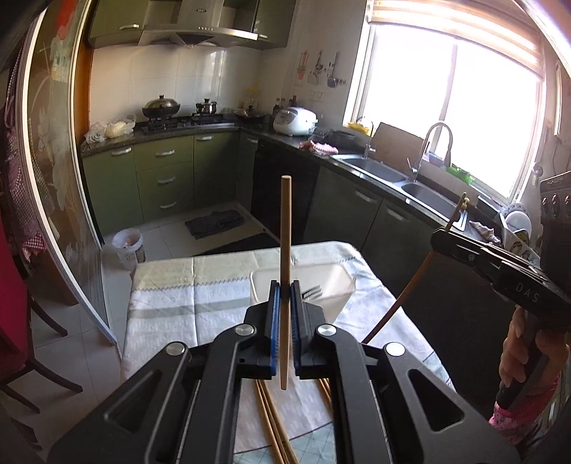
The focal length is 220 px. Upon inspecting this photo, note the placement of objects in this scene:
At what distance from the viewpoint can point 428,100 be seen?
3.462 feet

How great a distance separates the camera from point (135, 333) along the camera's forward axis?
0.31 meters

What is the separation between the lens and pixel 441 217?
777 millimetres

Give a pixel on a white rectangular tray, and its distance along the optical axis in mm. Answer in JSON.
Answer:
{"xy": [334, 277], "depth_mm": 320}

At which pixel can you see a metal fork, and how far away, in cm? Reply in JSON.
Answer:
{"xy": [312, 293], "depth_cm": 28.5}

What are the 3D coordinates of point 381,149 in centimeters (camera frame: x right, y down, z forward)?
(66.6, -58.0, 131.7)

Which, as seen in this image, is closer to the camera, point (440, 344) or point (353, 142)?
point (440, 344)

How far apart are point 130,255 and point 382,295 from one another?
142.8 centimetres

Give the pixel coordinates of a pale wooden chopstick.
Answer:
(286, 250)

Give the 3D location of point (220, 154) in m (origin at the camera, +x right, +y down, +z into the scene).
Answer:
(-0.516, -0.654, 1.667)

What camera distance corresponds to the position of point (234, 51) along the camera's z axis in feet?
5.24

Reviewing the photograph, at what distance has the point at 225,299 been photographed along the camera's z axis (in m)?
0.43

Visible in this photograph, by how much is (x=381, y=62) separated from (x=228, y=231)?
73.95 inches

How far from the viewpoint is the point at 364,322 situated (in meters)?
0.42

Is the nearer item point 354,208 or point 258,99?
point 354,208

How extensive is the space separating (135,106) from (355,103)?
187.8cm

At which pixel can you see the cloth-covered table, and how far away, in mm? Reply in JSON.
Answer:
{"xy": [171, 296], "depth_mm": 403}

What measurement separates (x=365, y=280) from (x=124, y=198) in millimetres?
1654

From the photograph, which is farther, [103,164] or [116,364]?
[103,164]

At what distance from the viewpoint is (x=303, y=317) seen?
3.45 inches

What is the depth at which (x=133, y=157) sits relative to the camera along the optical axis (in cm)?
120.7
